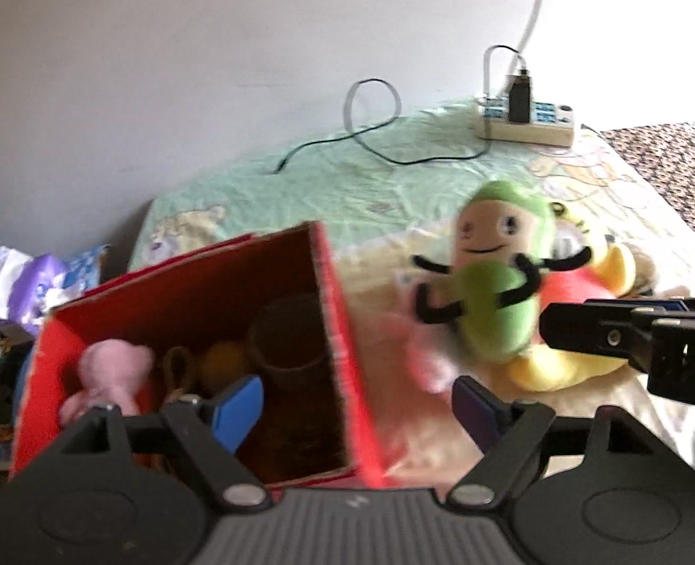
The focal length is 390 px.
depth from camera for the spot at pixel [242, 227]
(Unit: centimeters) Number only.
51.3

Pick the farther one: the spot at pixel [104, 188] or the spot at pixel [214, 60].
spot at pixel [104, 188]

please estimate depth for the spot at pixel [214, 445]
(Unit: centimeters) Number only.
7.9

